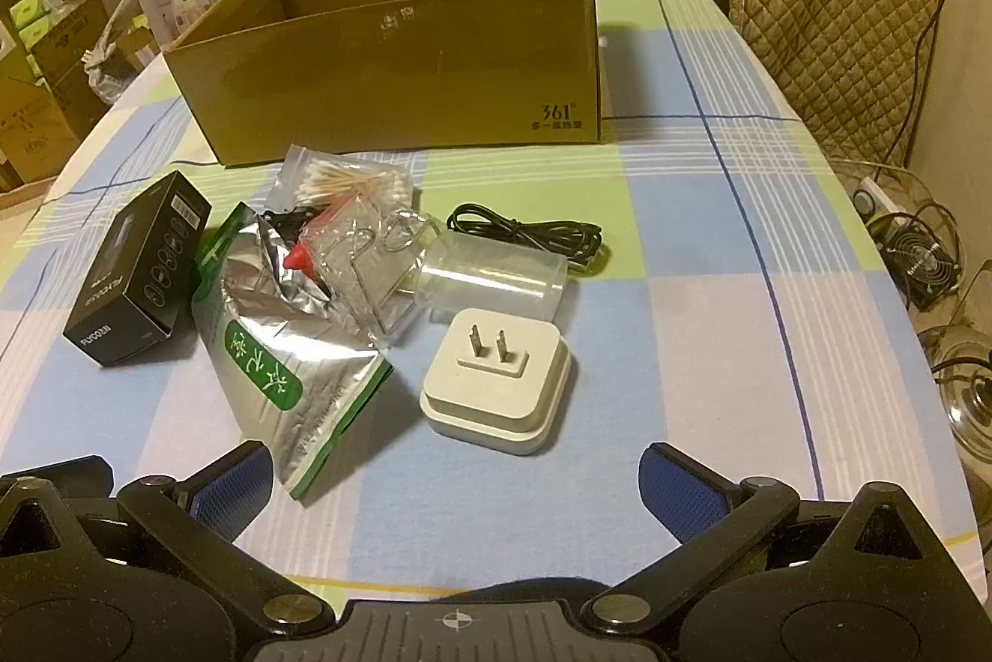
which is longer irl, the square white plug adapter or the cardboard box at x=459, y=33 the cardboard box
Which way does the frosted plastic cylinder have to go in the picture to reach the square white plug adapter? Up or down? down
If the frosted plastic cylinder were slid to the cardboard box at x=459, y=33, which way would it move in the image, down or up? up
